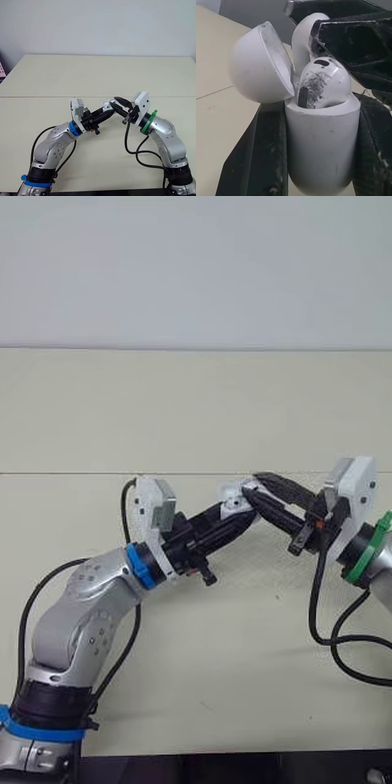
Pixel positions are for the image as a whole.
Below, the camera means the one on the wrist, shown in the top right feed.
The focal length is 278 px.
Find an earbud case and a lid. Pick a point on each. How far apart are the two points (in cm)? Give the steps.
Earbud case: at (322, 147), depth ~ 6.9 cm
Lid: at (259, 62), depth ~ 7.1 cm
Gap in the image plane ~ 2.7 cm
Depth gap = 7.1 - 6.9 = 0.2 cm
Straight-line distance = sqrt(gap in the image plane**2 + depth gap**2) = sqrt(2.7**2 + 0.2**2) = 2.7 cm
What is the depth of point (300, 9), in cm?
10.2
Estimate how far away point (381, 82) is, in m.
0.103
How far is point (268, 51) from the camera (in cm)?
7.2
